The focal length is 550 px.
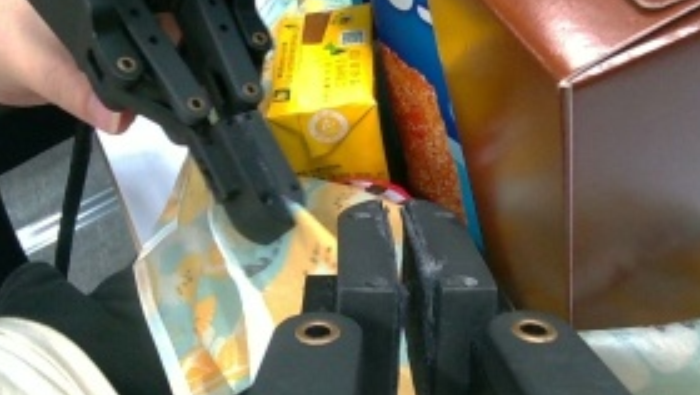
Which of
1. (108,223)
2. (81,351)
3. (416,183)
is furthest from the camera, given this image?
(108,223)

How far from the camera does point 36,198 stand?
134.5 cm

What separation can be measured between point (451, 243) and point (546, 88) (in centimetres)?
2.9

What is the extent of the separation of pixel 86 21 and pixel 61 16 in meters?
0.012

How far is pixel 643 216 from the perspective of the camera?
0.100 meters

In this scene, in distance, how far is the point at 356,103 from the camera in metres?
0.194

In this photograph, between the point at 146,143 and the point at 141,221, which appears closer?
the point at 141,221

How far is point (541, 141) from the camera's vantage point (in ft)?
0.291

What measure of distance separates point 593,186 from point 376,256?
0.038m

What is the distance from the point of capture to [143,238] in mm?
314

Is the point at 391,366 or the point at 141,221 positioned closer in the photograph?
the point at 391,366

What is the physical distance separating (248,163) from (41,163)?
4.834ft

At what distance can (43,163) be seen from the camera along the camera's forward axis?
1423 mm

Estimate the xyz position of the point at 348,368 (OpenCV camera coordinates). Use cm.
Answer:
(0.0, 2.0, 6.2)

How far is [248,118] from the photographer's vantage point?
0.181 m

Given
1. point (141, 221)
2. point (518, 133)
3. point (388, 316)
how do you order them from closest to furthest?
point (388, 316) → point (518, 133) → point (141, 221)

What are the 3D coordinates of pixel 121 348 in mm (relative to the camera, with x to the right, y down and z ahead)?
(-132, 88, 311)

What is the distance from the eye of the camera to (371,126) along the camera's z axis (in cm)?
20.1

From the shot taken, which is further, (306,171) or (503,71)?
(306,171)

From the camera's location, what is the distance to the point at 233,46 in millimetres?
187

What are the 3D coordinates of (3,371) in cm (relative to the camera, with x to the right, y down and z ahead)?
(-15.8, 7.9, 24.5)

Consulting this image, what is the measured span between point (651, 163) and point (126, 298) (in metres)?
0.329

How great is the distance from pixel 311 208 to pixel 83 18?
3.57 inches
